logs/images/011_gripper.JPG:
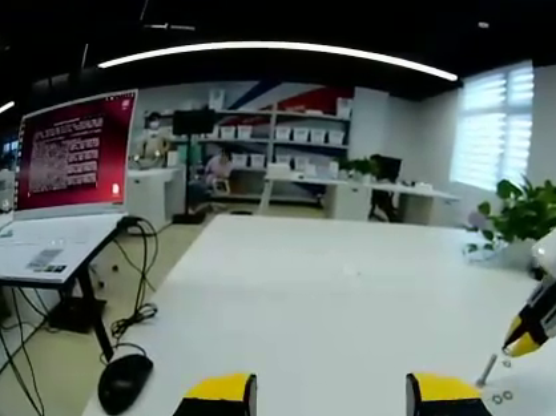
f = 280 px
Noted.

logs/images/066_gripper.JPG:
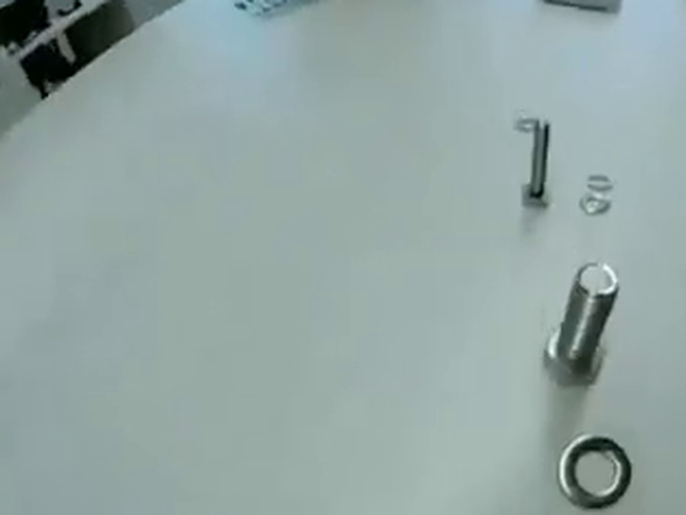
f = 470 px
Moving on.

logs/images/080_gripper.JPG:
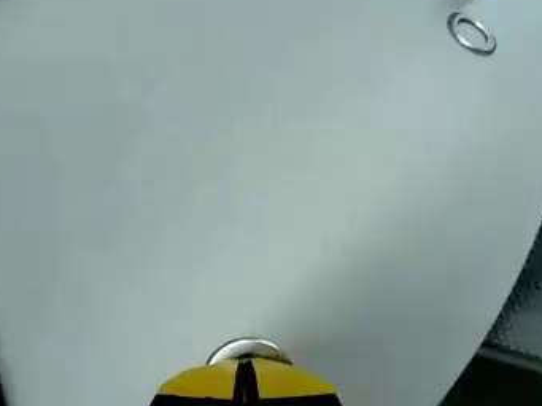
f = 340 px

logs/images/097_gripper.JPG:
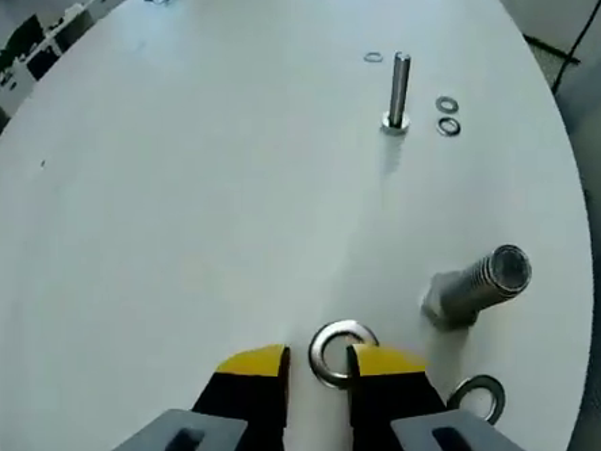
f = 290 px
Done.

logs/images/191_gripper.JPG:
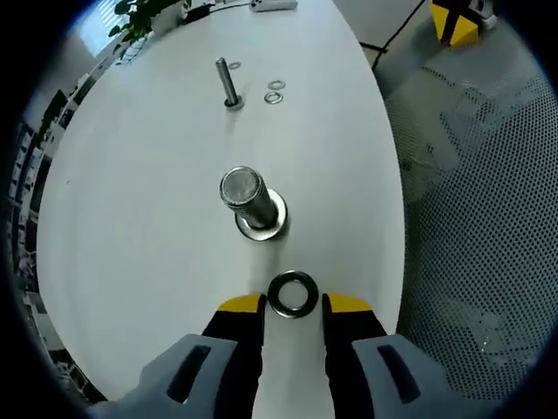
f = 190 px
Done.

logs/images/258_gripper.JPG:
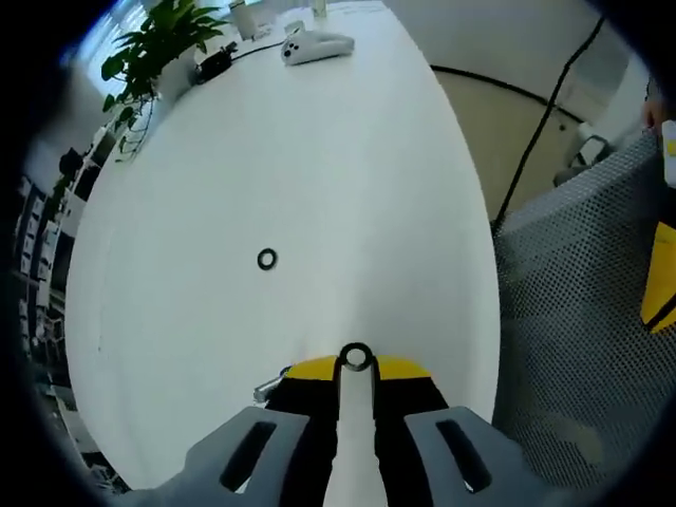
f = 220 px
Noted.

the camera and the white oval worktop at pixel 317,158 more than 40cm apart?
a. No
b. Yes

a

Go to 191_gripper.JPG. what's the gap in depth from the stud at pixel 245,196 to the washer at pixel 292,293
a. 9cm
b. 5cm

b

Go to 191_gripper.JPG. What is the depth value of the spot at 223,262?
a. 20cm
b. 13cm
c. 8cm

b

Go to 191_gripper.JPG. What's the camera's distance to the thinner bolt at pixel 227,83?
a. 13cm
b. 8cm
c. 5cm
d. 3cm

a

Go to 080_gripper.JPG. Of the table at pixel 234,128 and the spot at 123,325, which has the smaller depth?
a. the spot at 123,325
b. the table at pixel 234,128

a

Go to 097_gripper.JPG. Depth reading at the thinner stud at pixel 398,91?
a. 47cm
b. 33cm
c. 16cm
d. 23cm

c

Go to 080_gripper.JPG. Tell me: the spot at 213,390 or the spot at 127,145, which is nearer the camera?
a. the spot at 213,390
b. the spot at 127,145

a

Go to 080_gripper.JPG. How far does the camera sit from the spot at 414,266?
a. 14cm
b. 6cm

a

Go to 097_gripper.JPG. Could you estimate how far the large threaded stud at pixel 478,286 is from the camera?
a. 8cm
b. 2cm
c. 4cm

a

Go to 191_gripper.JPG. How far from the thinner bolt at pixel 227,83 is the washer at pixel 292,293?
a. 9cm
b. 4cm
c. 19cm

c

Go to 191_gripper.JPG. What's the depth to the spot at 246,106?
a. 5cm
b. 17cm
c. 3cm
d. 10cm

b

